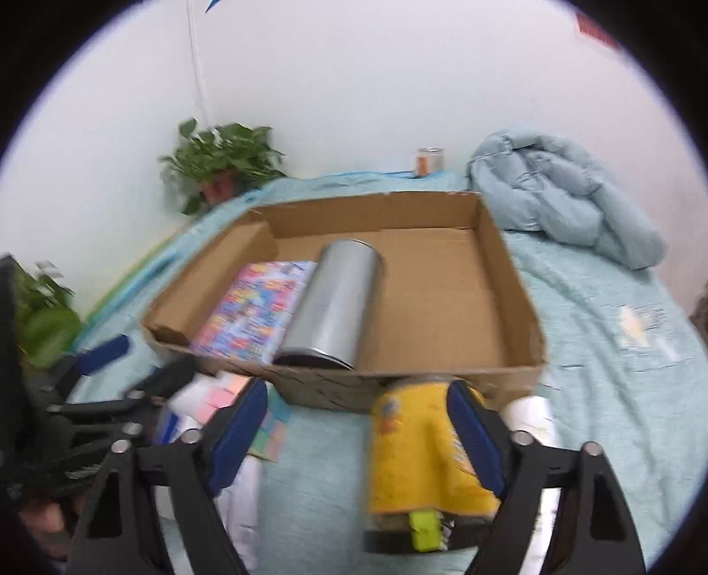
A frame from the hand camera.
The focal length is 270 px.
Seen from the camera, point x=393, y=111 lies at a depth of 0.738 meters.
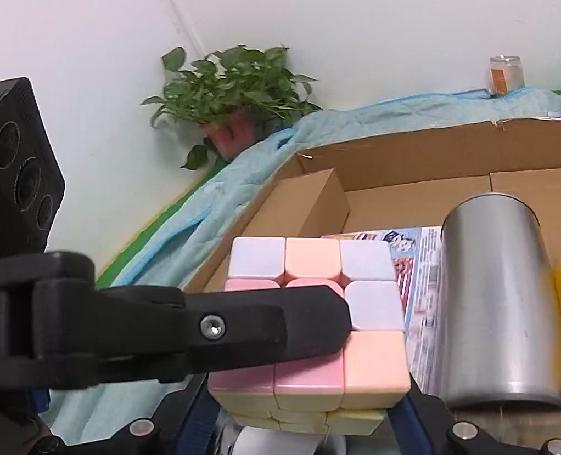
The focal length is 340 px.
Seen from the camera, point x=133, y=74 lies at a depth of 0.802 meters.
